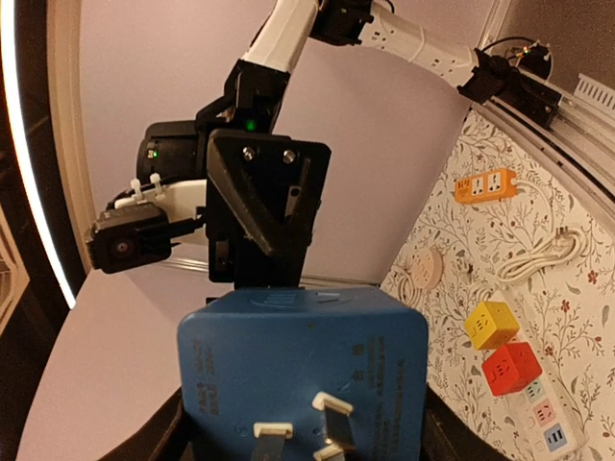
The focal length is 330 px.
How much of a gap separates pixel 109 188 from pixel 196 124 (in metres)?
0.717

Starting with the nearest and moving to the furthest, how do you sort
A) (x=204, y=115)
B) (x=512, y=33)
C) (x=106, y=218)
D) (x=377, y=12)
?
(x=106, y=218), (x=204, y=115), (x=377, y=12), (x=512, y=33)

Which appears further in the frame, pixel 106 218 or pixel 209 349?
pixel 106 218

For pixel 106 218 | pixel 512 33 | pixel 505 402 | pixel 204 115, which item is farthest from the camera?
pixel 512 33

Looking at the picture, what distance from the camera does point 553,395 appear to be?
0.322m

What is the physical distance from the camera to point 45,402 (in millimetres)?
530

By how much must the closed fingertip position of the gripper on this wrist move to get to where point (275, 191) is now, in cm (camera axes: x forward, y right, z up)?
(7.8, -1.6, 7.1)

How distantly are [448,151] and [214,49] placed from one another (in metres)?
0.635

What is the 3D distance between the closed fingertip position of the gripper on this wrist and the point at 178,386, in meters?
0.773

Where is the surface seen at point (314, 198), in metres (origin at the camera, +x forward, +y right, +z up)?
(0.154, 0.005, 0.013)

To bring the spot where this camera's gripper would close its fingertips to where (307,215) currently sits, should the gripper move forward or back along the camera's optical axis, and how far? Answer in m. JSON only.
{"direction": "forward", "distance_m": 0.052}

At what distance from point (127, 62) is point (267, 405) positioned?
31.03 inches

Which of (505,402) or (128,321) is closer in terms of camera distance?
(505,402)

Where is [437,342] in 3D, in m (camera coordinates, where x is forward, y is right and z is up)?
(0.673, 0.302, -0.266)

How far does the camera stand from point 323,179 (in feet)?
0.535

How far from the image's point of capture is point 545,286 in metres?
0.415

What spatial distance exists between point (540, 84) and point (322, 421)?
636 millimetres

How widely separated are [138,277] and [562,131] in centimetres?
111.3

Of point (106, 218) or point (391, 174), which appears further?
point (391, 174)

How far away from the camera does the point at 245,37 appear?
603 millimetres

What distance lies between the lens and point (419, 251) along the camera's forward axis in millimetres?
830

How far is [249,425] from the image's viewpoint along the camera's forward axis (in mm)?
67

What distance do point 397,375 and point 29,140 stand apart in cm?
273.8

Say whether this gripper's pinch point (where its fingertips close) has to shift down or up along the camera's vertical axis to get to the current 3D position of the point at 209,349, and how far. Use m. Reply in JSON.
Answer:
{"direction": "up", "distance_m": 0.025}

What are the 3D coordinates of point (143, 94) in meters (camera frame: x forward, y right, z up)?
(0.663, -0.376, 0.306)

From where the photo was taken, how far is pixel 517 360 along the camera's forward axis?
36.2 centimetres

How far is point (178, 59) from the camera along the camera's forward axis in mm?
619
